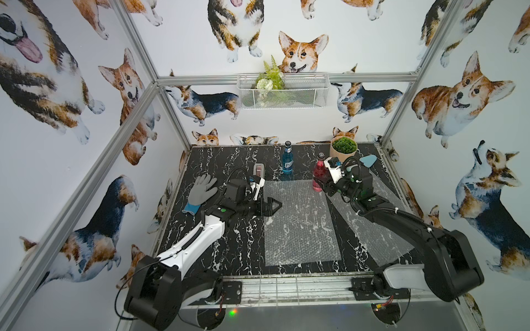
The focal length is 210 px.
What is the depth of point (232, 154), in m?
1.20
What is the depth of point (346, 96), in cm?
105.9
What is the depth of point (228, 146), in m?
1.26
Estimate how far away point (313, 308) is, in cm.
73.1
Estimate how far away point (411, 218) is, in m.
0.54
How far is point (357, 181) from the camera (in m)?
0.65
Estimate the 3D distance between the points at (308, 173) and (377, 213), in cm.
53.2
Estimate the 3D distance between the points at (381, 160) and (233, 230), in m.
0.88
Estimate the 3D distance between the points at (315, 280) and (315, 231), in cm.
19.3
